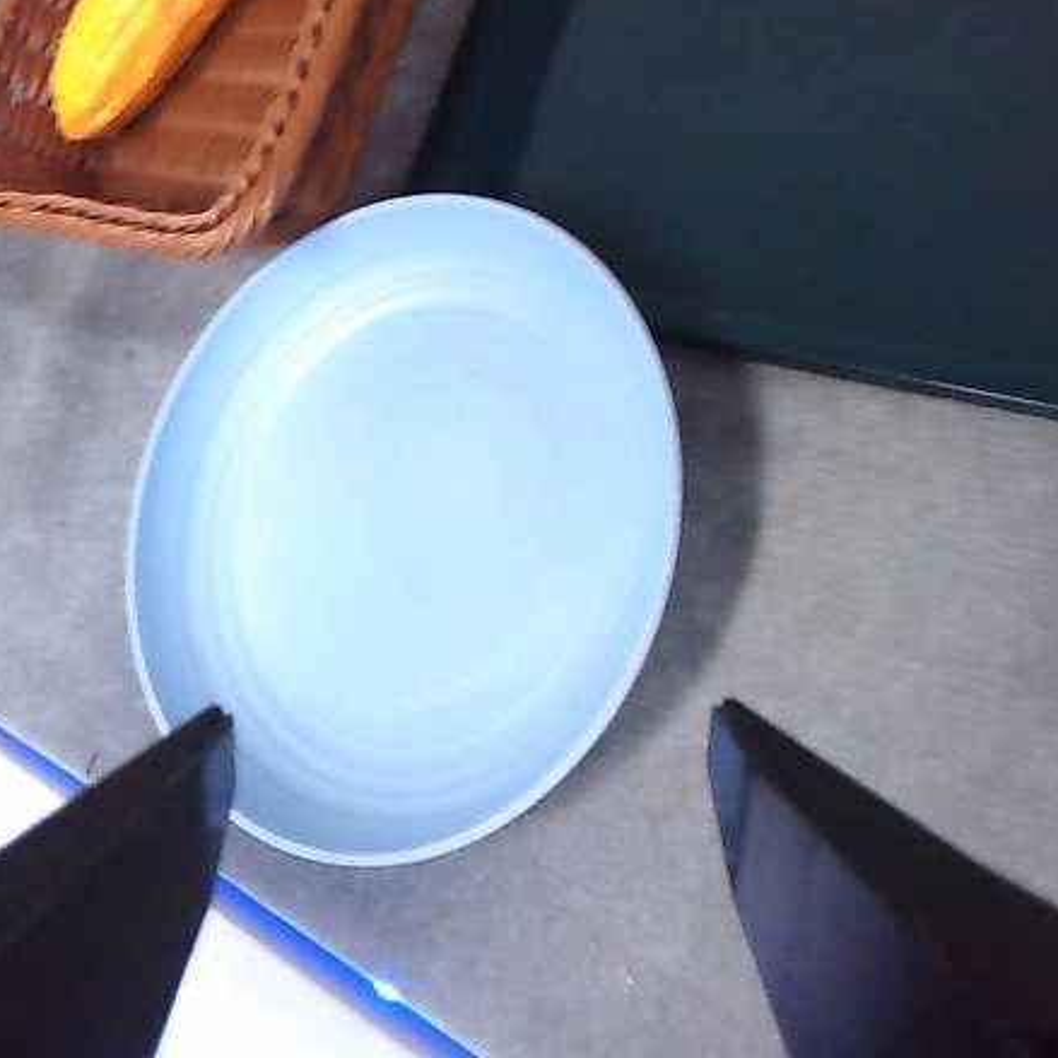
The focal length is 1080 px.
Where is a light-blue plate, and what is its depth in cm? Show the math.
Pixel: (406, 526)
Edges: (403, 198), (403, 861)
Size in the image = 861 − 198 = 663 px
Physical size ≈ 19.9 cm
Depth = focal length × physical size / size in the image = 1080 × 19.9 / 663 = 32.4 cm
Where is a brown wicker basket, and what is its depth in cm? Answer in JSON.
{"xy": [254, 179], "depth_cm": 33.9}
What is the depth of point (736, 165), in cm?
31.6
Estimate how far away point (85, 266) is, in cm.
47.6
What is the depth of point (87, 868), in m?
0.085
